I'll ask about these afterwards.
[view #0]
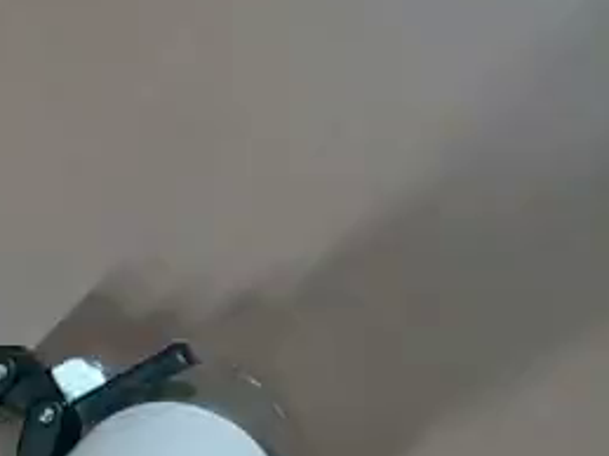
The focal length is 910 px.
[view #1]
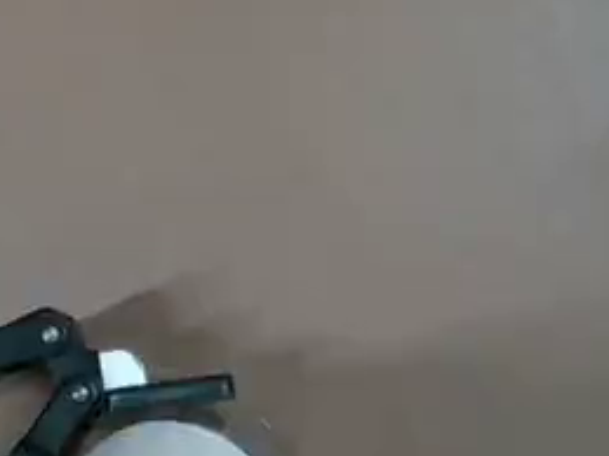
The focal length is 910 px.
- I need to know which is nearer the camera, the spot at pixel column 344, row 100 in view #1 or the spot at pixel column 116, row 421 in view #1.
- the spot at pixel column 116, row 421 in view #1
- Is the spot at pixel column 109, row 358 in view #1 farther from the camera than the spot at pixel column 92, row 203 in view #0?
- no
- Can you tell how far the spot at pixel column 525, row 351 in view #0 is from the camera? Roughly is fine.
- about 12 in
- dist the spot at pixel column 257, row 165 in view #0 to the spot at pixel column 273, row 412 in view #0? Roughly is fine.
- about 3 in
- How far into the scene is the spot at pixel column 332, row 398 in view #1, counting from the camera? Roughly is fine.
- about 12 in
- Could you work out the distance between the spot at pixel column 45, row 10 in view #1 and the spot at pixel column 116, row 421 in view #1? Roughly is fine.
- about 6 in
